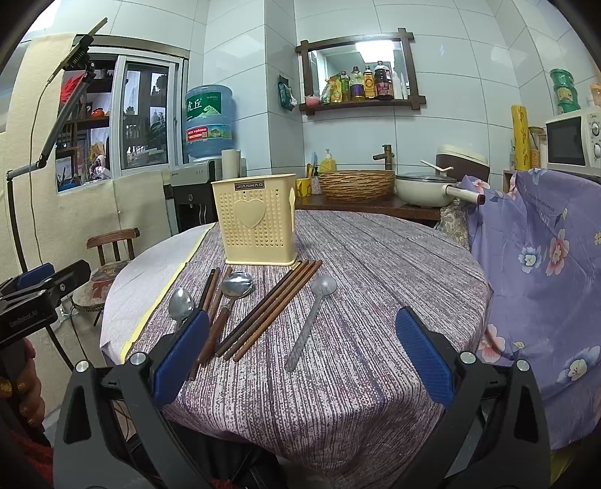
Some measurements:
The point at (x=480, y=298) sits 242 mm from the camera.
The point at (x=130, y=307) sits 269 mm from the camera.
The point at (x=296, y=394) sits 155 mm from the camera.
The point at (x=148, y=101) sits 908 mm from the camera.
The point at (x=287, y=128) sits 1219 mm from the camera.
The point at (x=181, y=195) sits 1062 mm from the camera.
